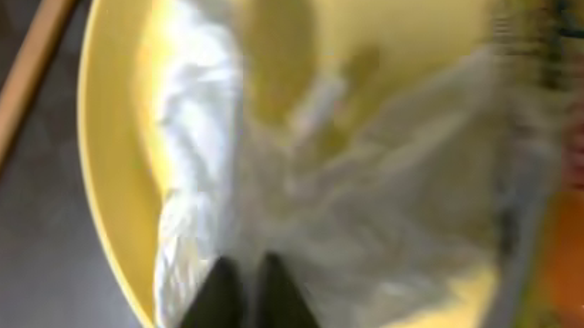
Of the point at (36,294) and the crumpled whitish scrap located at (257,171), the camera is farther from the point at (36,294).
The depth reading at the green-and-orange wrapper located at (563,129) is 0.116m.
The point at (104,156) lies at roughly 0.117m from the camera.
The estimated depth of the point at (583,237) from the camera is 0.117m.
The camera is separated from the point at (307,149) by 0.123m.
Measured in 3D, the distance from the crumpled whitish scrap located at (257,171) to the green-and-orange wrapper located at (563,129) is 0.073m.
